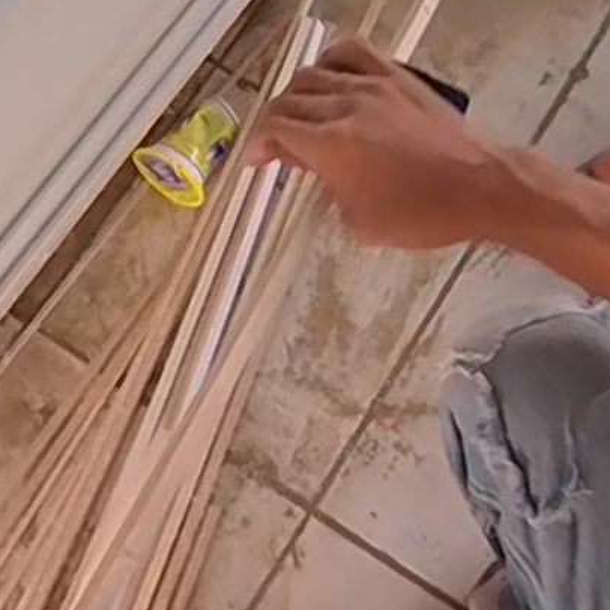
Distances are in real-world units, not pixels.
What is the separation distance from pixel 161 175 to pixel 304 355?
20.4 cm

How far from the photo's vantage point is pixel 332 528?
0.75 meters

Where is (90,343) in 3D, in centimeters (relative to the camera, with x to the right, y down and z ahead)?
(-19.0, 3.4, 77.8)

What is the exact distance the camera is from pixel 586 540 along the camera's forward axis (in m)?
0.44

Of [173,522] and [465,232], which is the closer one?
[465,232]

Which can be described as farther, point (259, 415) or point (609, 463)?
point (259, 415)

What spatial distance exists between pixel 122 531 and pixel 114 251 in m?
0.25

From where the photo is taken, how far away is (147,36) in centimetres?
82.9

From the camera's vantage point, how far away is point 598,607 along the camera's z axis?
1.482 feet

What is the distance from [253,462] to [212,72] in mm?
366

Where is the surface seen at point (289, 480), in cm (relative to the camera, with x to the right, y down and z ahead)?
(-1.3, 15.0, 75.6)

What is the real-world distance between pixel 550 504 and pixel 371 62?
0.819 feet

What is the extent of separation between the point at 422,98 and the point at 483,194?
0.07 meters

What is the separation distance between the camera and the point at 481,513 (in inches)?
19.44

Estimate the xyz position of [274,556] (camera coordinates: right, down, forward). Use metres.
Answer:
(-0.026, 0.212, 0.744)

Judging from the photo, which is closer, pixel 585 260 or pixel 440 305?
pixel 585 260

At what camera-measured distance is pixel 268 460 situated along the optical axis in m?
0.76

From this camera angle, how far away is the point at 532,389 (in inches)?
17.43

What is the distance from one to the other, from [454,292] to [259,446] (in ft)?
0.72

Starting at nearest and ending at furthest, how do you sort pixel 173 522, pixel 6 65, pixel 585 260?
pixel 585 260
pixel 173 522
pixel 6 65

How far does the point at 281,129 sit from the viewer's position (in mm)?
450

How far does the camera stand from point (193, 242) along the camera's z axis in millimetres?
775

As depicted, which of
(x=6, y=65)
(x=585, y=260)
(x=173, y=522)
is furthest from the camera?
(x=6, y=65)
